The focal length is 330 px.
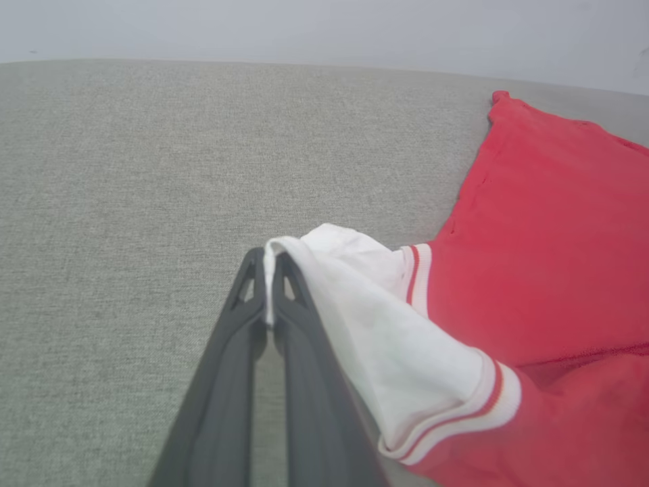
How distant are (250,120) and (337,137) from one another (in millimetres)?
77

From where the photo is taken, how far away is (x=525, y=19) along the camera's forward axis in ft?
1.91

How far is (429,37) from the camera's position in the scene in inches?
22.74

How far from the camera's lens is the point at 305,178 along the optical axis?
0.24m

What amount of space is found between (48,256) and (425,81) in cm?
40.7

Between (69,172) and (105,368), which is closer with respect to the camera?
(105,368)

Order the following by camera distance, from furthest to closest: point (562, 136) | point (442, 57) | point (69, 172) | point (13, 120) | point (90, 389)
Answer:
point (442, 57), point (562, 136), point (13, 120), point (69, 172), point (90, 389)

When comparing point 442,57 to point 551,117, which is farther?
point 442,57

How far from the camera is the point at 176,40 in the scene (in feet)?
1.65

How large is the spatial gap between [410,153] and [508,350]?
16.4cm

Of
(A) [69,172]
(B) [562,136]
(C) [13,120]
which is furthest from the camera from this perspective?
(B) [562,136]

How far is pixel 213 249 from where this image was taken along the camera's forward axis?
19.1cm

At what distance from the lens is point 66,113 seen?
253 mm

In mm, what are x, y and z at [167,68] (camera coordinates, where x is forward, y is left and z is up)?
(334, 170, 191)

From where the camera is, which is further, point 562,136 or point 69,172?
point 562,136

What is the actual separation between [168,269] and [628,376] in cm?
24.3

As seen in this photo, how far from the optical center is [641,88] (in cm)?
74.0

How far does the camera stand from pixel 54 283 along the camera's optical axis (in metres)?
0.16

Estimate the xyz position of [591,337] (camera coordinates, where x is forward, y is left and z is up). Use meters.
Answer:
(0.197, -0.148, -0.052)

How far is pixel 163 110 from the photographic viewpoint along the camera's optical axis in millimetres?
273

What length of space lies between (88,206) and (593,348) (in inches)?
12.09

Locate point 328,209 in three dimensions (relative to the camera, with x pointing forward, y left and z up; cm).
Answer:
(22.6, -0.3, 2.4)

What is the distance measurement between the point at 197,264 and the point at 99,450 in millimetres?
96
